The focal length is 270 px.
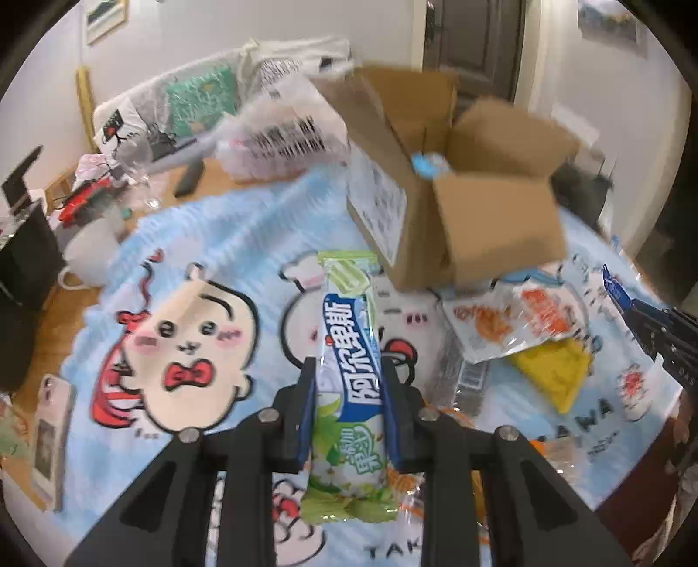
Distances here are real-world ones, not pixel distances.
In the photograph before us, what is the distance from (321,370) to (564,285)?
31.4cm

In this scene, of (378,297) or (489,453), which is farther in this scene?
(378,297)

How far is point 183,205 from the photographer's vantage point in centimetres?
35.1

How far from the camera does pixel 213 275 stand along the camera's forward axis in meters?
0.230

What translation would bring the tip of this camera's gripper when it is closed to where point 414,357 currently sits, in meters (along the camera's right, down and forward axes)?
(0.050, 0.013, 0.064)

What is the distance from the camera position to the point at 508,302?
0.664 ft

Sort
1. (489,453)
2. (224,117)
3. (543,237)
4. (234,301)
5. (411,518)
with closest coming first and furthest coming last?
(489,453) → (411,518) → (543,237) → (234,301) → (224,117)

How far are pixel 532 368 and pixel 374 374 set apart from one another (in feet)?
0.494

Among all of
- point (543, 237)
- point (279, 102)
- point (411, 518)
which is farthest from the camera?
point (279, 102)

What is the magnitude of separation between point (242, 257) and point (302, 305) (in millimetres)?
86

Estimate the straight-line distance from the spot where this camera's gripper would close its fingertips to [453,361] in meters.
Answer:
0.096

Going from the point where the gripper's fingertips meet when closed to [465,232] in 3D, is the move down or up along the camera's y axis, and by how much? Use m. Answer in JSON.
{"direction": "up", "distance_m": 0.073}

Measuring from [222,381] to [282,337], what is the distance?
0.195ft

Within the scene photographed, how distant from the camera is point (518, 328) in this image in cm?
18.0

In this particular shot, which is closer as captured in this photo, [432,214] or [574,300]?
[432,214]

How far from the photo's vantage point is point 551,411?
156 mm

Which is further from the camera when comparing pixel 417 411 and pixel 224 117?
pixel 224 117

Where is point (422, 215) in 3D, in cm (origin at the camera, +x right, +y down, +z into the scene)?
(5.0, -5.4, 17.1)

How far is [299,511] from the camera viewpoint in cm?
12.1

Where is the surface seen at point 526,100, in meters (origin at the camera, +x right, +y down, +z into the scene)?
(1.375, -1.505, 1.293)

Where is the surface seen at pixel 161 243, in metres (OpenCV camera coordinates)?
(-0.214, -0.059, 0.247)

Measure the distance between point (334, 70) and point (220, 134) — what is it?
0.203m

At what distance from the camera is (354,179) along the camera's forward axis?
26.3 cm

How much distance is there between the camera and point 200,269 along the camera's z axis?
229mm

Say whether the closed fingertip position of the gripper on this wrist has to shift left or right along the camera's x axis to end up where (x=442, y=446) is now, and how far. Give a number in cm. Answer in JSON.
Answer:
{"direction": "right", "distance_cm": 2.6}

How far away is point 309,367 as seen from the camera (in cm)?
10.4

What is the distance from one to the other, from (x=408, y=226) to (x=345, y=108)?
0.109 m
